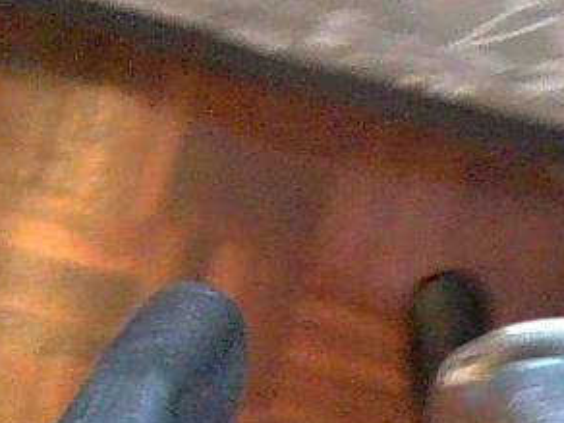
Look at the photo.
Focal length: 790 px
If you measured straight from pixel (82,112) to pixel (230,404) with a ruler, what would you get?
about 644 millimetres
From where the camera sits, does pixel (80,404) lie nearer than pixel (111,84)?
yes
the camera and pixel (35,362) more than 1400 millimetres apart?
no
